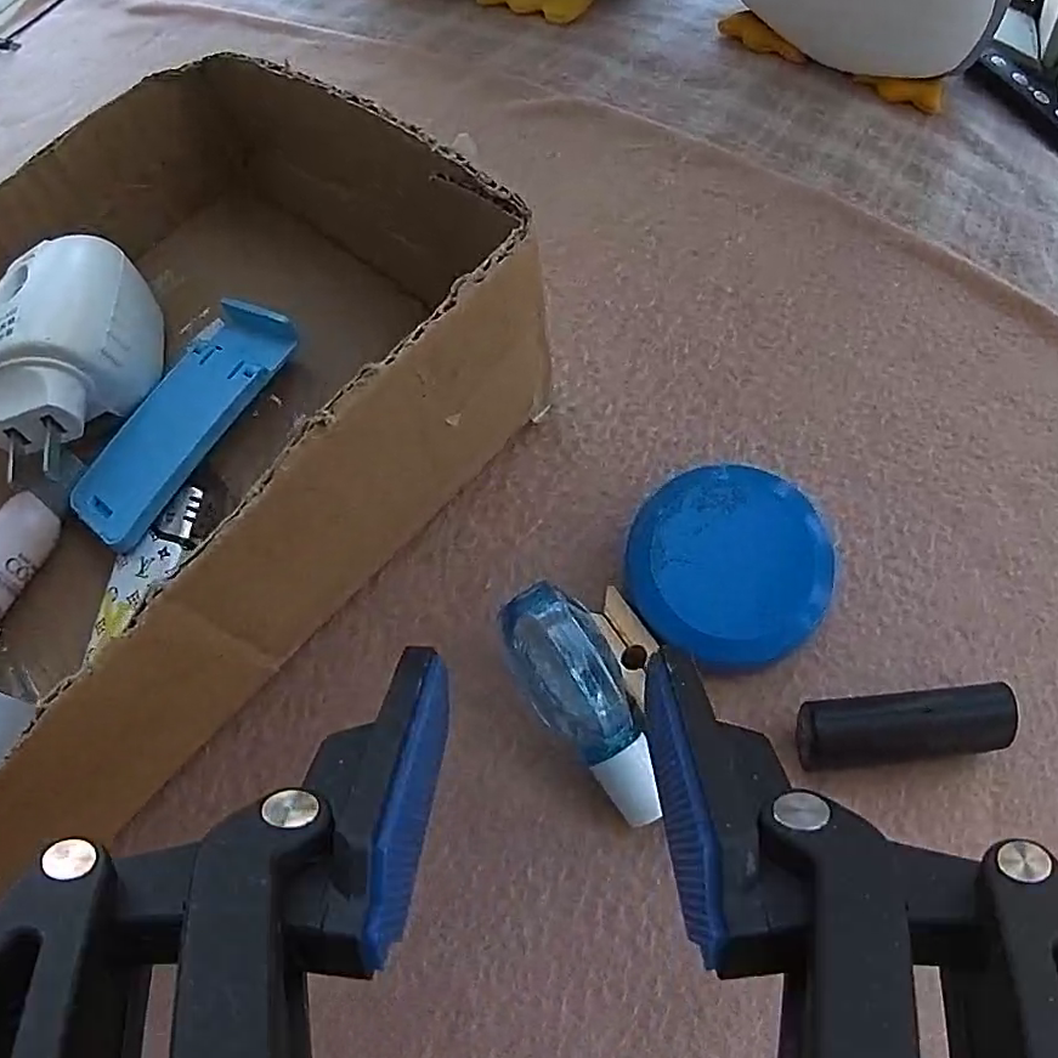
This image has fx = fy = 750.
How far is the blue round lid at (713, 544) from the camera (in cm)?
17.3
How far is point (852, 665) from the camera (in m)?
0.164
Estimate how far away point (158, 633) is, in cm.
11.7
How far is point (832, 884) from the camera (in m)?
0.064
